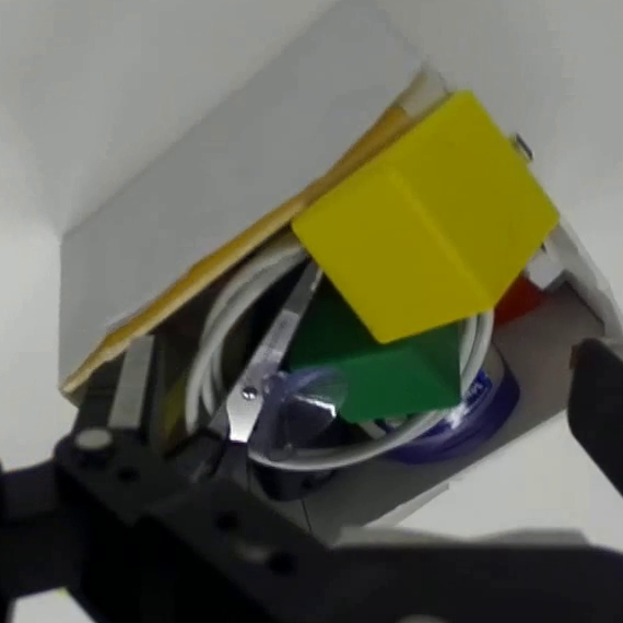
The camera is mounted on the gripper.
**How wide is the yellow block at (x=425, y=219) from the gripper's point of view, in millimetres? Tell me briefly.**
The yellow block at (x=425, y=219) is approximately 68 millimetres in width.

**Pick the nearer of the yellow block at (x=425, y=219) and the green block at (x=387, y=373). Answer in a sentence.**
Of the yellow block at (x=425, y=219) and the green block at (x=387, y=373), nearest the camera position is the yellow block.

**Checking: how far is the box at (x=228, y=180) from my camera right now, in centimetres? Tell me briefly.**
The box at (x=228, y=180) is at a depth of 28.0 centimetres.

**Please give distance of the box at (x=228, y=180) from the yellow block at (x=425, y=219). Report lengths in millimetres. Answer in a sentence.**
Measured in 3D, the distance from the box at (x=228, y=180) to the yellow block at (x=425, y=219) is 96 millimetres.

